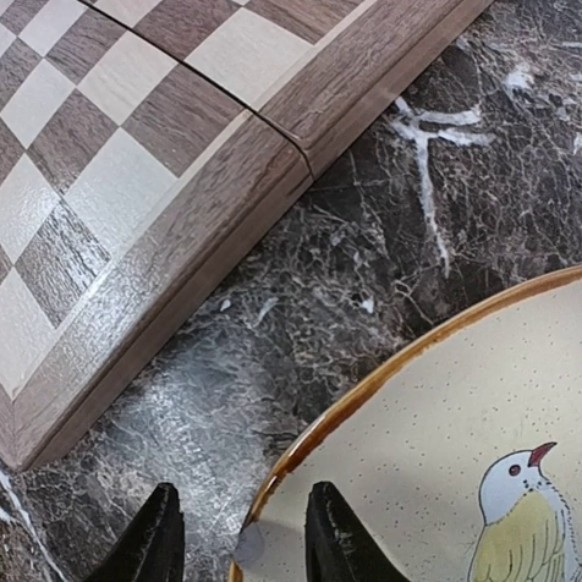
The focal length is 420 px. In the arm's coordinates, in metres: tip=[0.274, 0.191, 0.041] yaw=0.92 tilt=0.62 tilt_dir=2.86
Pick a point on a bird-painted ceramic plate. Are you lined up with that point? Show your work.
Bird-painted ceramic plate: pixel (487, 454)
Where the gripper would land if it went straight down: (251, 493)
Error right in the image ≈ 0.064 m
Error up in the image ≈ 0.006 m
Image right, in the arm's axes = (cos(yaw), sin(yaw)) = (cos(0.92), sin(0.92)) = (0.606, 0.796)
Image up, in the arm's axes = (-sin(yaw), cos(yaw)) = (-0.796, 0.606)
Move = error right × image right + error up × image up = 0.064 × (0.606, 0.796) + 0.006 × (-0.796, 0.606) = (0.034, 0.055) m
Target = tip + move = (0.274, 0.191) + (0.034, 0.055) = (0.308, 0.246) m
Length of the move = √(0.034² + 0.055²) = 0.065 m
Lined up (within 0.02 m)? 0.065 ≥ 0.02, so no
